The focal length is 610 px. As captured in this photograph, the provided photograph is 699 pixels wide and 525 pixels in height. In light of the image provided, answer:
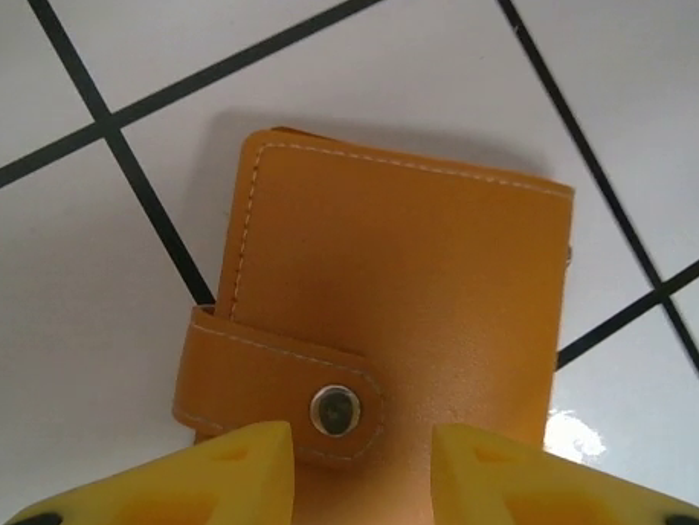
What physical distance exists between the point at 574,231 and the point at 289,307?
77mm

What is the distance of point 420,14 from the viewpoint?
0.145 meters

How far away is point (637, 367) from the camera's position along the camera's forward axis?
0.152 meters

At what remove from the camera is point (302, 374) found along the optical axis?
116mm

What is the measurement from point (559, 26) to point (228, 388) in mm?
119

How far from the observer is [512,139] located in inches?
5.82

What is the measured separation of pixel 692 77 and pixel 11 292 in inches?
6.88

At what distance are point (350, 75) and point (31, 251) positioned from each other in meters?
0.081

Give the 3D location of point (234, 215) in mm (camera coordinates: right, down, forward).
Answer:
(-23, -9, 120)

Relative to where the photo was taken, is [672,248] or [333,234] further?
[672,248]

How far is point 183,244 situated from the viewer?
0.135 meters

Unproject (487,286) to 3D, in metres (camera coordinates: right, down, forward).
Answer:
(0.029, 0.005, 0.127)

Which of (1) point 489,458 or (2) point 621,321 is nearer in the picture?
(1) point 489,458

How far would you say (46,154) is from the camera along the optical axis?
0.131 meters

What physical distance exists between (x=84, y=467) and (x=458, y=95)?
0.394 feet

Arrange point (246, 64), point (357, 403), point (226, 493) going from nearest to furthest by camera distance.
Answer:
point (226, 493) < point (357, 403) < point (246, 64)

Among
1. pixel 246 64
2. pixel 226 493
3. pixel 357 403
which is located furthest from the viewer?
pixel 246 64

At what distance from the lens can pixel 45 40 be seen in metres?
0.131

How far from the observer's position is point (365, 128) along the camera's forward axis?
0.466 feet

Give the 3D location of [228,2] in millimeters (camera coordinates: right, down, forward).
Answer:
(-28, -60, 137)

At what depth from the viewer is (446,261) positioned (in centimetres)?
12.5

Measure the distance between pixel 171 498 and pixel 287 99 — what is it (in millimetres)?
94

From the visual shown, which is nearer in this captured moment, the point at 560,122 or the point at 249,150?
the point at 249,150
